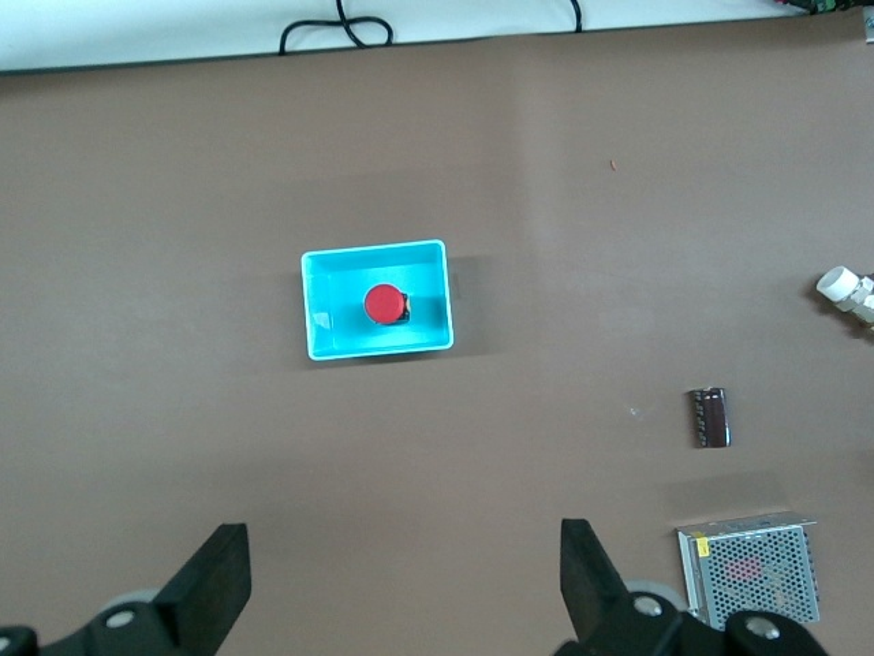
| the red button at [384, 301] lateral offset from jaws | Left: 4.5 cm |
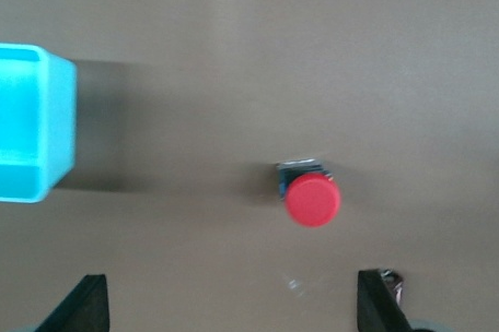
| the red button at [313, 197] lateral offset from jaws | Right: 4.6 cm |
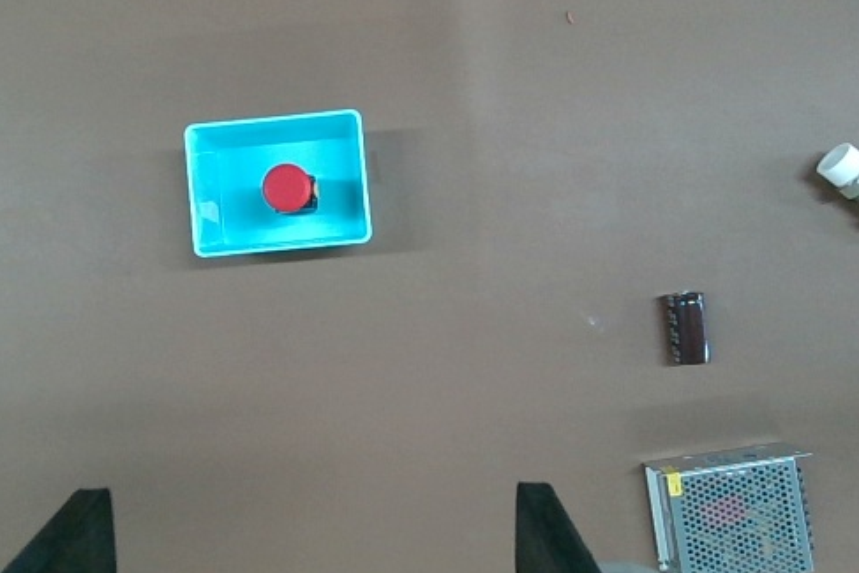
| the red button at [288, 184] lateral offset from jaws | Left: 4.8 cm |
